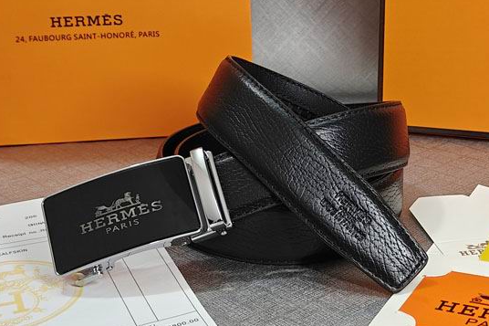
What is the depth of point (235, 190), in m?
0.414
